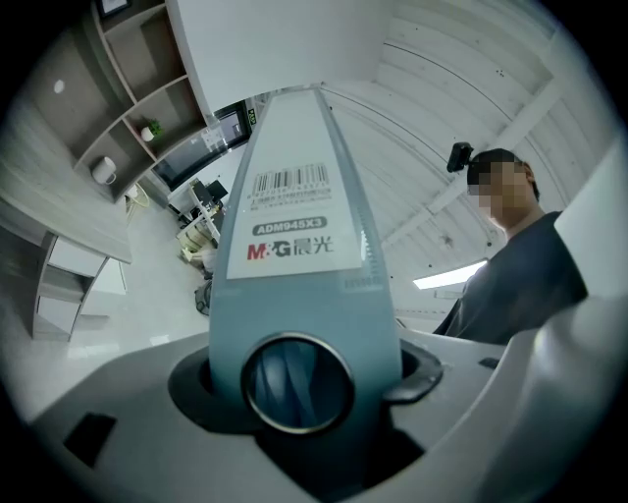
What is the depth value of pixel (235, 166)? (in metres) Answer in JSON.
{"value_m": 3.29}
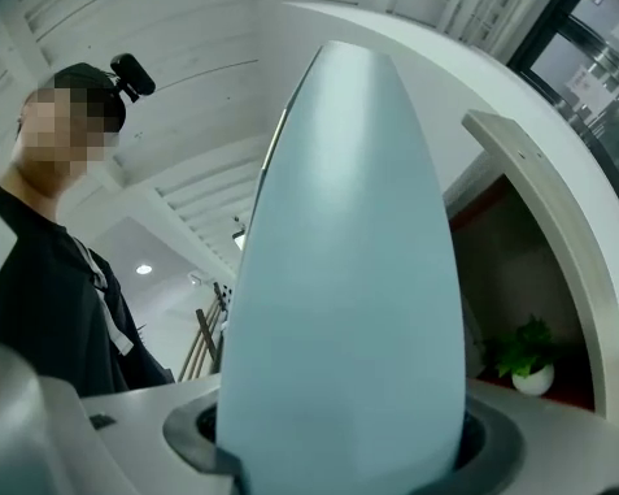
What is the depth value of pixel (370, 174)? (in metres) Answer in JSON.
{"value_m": 0.08}
